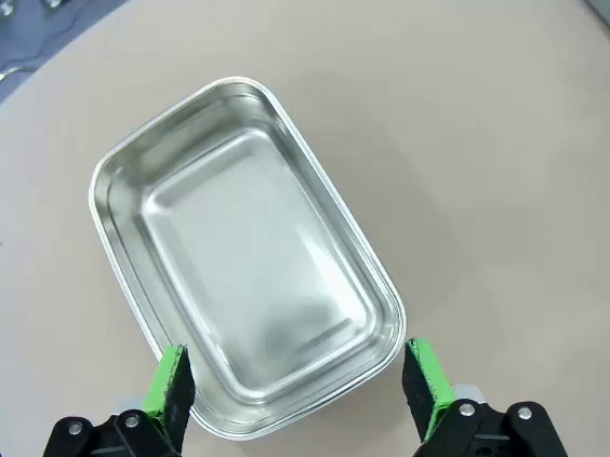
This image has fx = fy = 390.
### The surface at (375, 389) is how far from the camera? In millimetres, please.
I'd say 236 mm.

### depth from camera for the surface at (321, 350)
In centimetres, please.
The camera is 24.4 cm from the surface at (321, 350).

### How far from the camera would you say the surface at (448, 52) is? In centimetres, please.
About 26.7 cm from the camera.

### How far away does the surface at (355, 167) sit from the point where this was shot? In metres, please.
It's 0.259 m away.

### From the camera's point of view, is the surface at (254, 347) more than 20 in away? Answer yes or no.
No

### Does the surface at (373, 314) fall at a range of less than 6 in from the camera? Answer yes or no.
No

